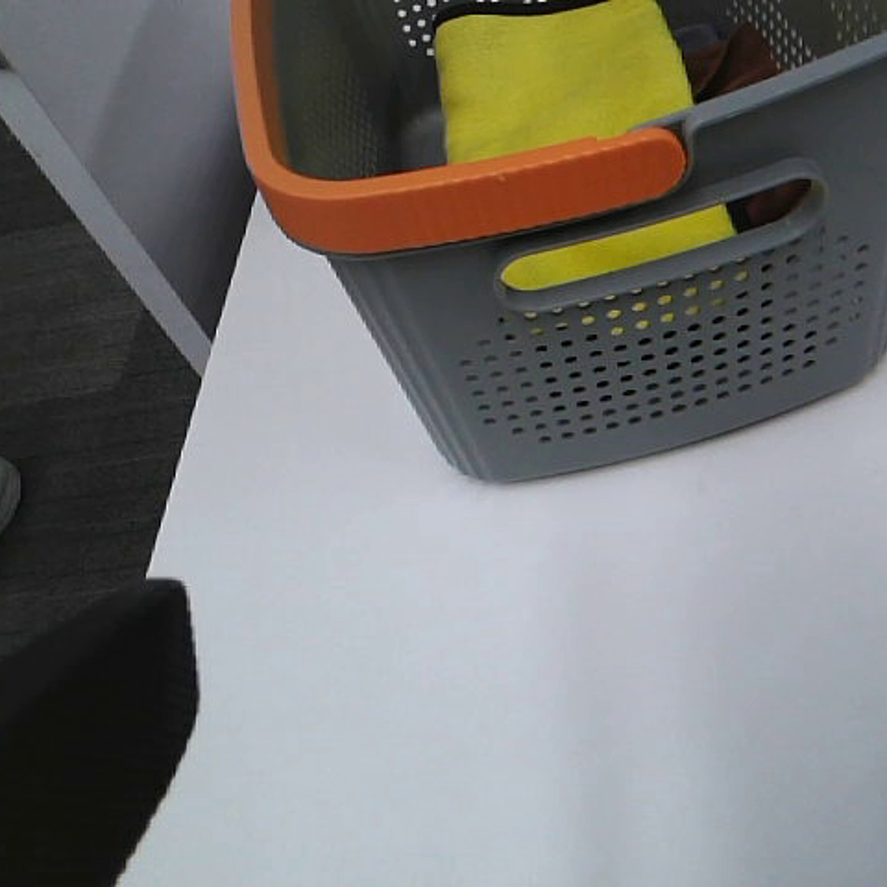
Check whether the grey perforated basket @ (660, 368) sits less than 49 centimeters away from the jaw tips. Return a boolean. True
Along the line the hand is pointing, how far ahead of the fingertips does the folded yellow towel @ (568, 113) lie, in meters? 0.42
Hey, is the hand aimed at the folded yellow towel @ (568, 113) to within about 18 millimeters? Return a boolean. False
